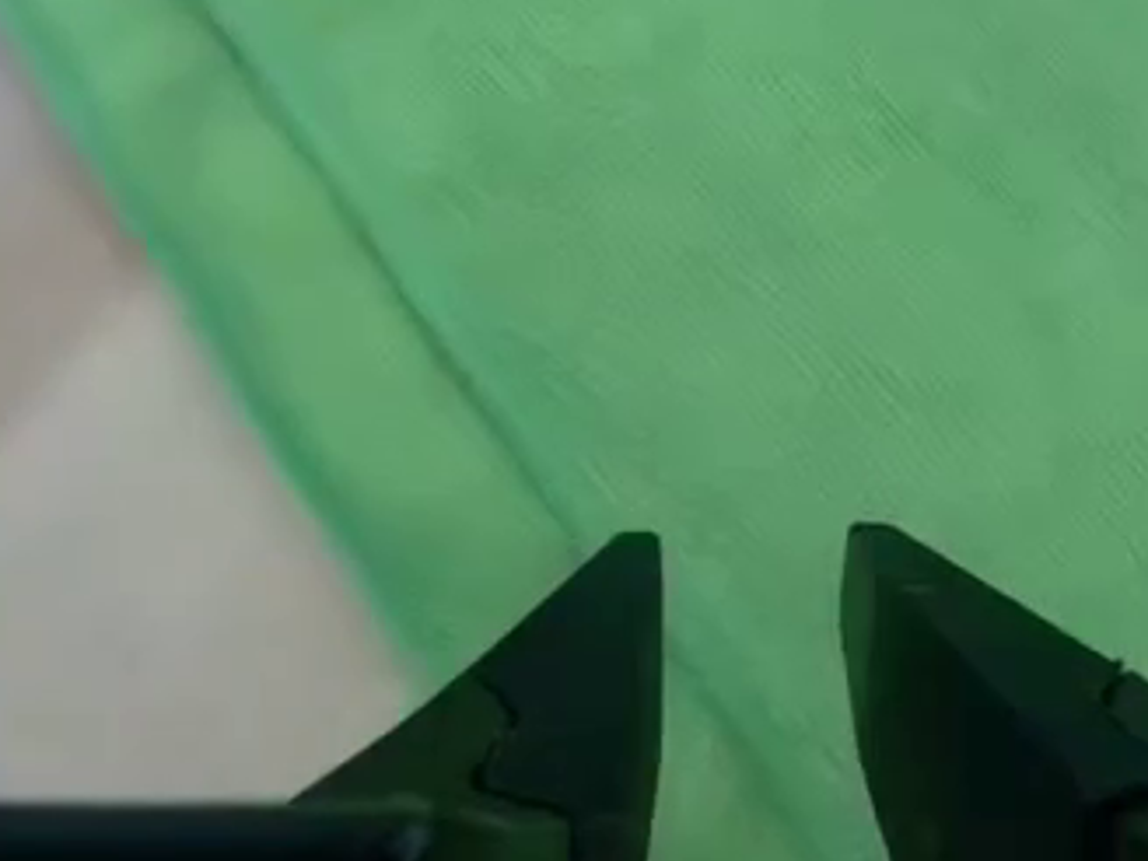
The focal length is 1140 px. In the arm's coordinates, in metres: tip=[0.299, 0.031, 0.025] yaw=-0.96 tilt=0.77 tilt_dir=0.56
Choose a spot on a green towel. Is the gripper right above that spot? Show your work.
Green towel: pixel (908, 211)
Where the gripper would land: (708, 650)
Gap right in the image ≈ 0.031 m
Gap up in the image ≈ 0.063 m
Image right, in the arm's axes = (cos(yaw), sin(yaw)) = (cos(-0.96), sin(-0.96)) = (0.574, -0.819)
Image up, in the arm's axes = (-sin(yaw), cos(yaw)) = (0.819, 0.574)
Move = gap right × image right + gap up × image up = 0.031 × (0.574, -0.819) + 0.063 × (0.819, 0.574) = (0.069, 0.011) m
Target = tip + move = (0.299, 0.031) + (0.069, 0.011) = (0.368, 0.042) m
Distance to move = √(0.069² + 0.011²) = 0.070 m
Lined up (within 0.02 m)? 0.070 ≥ 0.02, so no
